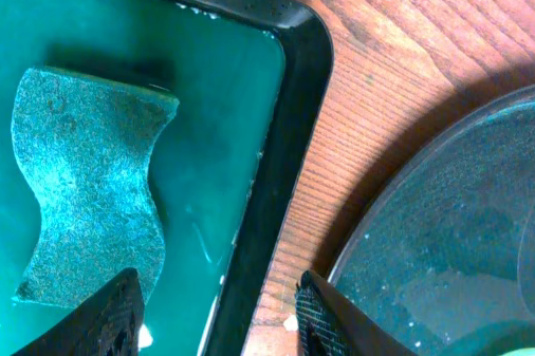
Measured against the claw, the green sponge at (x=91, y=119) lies left.
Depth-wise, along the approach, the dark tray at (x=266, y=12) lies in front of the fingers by 11.7 centimeters.
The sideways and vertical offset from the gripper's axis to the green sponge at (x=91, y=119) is 5.7 centimeters to the left and 2.3 centimeters up.
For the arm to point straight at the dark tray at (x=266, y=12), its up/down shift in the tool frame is 6.6 centimeters up.
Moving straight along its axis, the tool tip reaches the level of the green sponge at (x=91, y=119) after 7.8 centimeters.
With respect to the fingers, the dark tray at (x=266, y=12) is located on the right.
